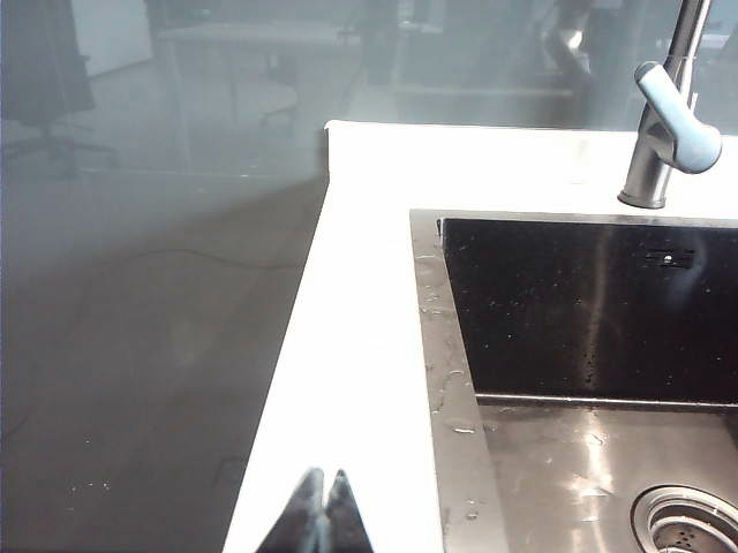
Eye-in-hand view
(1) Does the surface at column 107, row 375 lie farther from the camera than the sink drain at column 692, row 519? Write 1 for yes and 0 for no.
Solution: 1
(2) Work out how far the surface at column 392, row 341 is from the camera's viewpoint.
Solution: 299 millimetres
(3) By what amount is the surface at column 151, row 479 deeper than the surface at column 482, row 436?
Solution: 603 millimetres
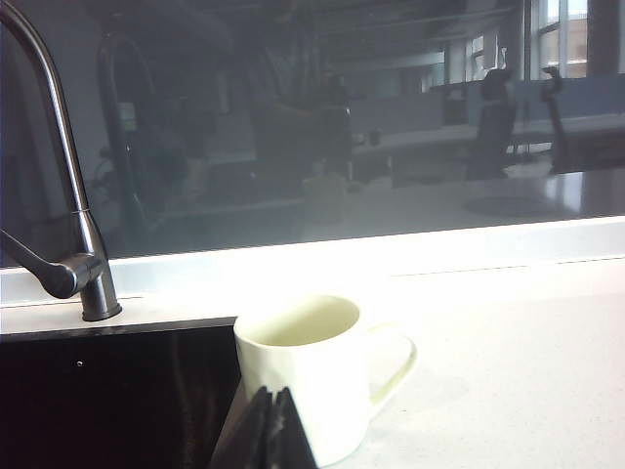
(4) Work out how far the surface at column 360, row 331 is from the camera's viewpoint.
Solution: 287 millimetres
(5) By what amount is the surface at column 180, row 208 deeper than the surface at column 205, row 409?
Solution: 250 millimetres
